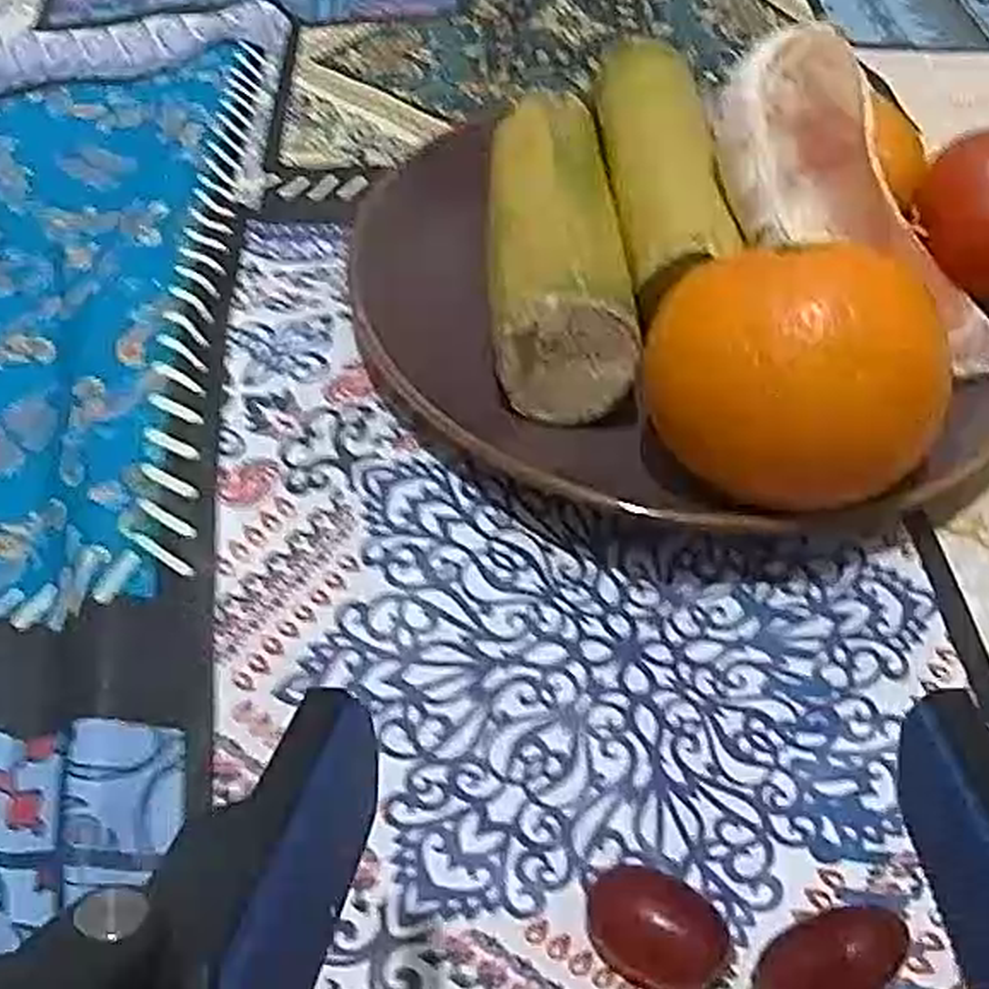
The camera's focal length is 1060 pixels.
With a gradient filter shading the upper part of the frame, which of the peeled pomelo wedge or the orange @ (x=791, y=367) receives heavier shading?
the peeled pomelo wedge

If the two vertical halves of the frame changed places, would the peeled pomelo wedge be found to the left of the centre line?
yes

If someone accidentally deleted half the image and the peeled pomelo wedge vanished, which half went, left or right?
right

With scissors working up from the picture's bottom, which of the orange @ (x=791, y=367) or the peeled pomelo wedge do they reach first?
the orange

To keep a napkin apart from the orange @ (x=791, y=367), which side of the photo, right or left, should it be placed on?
left

